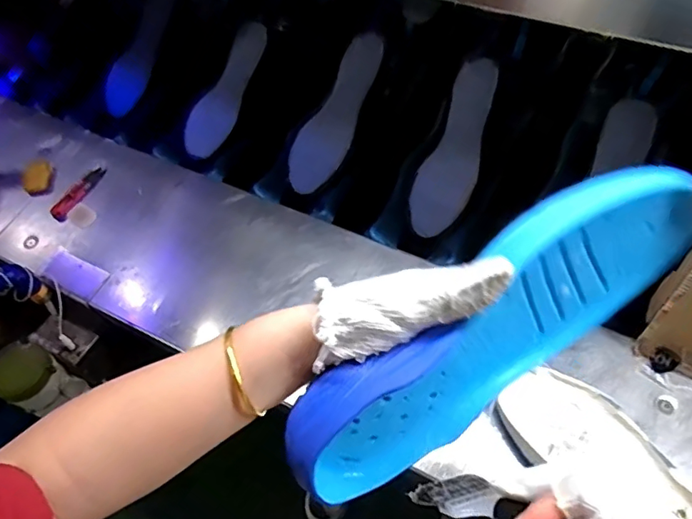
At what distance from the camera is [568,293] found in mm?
348

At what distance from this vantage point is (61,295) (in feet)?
2.17

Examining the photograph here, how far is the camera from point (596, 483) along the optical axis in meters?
0.50

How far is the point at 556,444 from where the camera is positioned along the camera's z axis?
51.6cm

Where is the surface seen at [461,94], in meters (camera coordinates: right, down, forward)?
(0.161, -0.231, 0.777)

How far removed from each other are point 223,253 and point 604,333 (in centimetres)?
46.9

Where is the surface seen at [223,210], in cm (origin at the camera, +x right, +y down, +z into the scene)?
(-16.8, -6.6, 73.2)

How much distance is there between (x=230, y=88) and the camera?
879 millimetres

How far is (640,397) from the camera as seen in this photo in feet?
1.84

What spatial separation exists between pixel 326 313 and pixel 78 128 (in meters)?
0.70

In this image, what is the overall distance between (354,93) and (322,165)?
12.2cm

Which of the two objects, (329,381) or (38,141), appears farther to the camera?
(38,141)

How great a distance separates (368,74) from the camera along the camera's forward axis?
834 mm

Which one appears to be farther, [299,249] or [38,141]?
[38,141]

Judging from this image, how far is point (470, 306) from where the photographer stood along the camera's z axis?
300 mm

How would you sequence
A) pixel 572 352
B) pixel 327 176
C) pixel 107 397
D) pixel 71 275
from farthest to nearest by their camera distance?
pixel 327 176, pixel 71 275, pixel 572 352, pixel 107 397

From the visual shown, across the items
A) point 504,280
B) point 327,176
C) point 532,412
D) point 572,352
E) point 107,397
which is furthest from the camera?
point 327,176

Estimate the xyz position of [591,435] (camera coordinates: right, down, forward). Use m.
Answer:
(0.234, 0.169, 0.519)

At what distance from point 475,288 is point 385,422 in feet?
0.36

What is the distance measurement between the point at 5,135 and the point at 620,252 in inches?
35.47

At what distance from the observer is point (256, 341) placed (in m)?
0.33

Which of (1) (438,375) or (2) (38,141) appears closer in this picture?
(1) (438,375)

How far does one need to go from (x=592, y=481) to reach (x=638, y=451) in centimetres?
5.2
